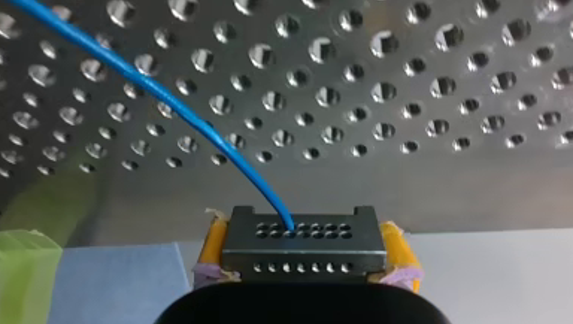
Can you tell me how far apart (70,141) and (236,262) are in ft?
0.376

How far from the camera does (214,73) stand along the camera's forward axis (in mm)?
158

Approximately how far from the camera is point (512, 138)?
0.174 meters

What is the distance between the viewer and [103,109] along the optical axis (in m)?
0.174

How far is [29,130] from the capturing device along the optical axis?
18.6 cm

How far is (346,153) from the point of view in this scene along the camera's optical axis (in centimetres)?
18.5

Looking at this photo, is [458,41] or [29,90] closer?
[458,41]

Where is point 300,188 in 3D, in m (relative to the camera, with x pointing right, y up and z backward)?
(0.007, -0.012, -0.206)

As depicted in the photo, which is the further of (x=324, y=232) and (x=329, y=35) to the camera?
(x=329, y=35)

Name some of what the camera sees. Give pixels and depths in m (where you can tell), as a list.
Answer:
- blue cable (152, 88)
- black connector (303, 241): 0.114 m

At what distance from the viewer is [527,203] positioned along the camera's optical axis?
8.04 inches

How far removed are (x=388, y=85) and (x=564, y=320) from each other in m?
0.253

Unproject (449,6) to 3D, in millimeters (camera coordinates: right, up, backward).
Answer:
(48, 46, -133)

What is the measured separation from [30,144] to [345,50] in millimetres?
138

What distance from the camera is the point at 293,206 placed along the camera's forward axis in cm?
21.7

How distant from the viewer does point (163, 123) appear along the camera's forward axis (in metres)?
0.178

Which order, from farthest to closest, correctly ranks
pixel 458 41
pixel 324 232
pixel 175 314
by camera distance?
pixel 458 41, pixel 324 232, pixel 175 314

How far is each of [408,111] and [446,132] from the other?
1.9 cm
